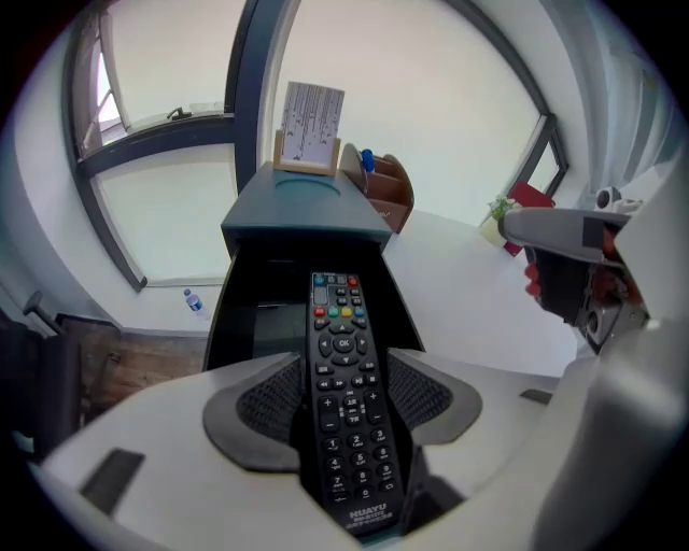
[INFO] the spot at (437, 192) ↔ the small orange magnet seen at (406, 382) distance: no small orange magnet in view
